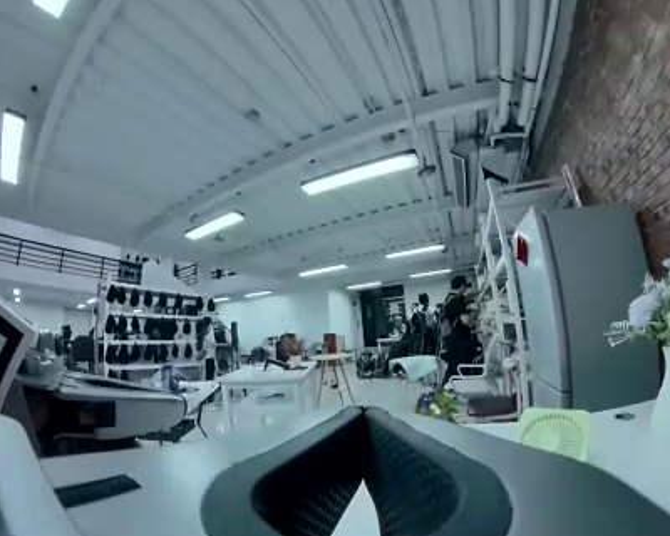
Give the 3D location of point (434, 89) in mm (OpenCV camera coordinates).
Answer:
(782, -1493, 1782)

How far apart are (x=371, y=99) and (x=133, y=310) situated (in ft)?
13.804

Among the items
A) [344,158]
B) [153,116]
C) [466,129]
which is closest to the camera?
[153,116]

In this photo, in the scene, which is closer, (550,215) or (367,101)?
(550,215)

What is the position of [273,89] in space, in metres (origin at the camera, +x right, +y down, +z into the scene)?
(-0.510, -1.423, 1.820)

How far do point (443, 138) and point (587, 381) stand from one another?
2438mm

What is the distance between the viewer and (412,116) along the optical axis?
6.051 feet

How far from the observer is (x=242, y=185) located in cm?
273.7

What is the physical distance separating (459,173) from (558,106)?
1.224 metres

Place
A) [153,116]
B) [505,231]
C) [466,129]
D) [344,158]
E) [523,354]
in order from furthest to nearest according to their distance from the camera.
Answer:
1. [344,158]
2. [466,129]
3. [153,116]
4. [505,231]
5. [523,354]

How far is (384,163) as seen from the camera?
7.189ft

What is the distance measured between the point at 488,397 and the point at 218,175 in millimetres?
3584

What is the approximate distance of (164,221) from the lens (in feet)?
11.442

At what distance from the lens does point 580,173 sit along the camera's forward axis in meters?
1.192

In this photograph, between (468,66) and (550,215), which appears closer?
(550,215)

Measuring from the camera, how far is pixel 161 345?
3676 millimetres

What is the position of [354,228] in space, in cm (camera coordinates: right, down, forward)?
(30.3, -63.6, 406.1)

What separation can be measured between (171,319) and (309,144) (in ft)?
11.803

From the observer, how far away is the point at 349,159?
273.0 cm

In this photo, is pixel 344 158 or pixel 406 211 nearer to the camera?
pixel 344 158

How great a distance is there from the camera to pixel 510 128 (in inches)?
65.26

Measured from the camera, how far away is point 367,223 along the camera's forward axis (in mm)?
3967

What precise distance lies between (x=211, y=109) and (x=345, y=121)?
1.181 metres
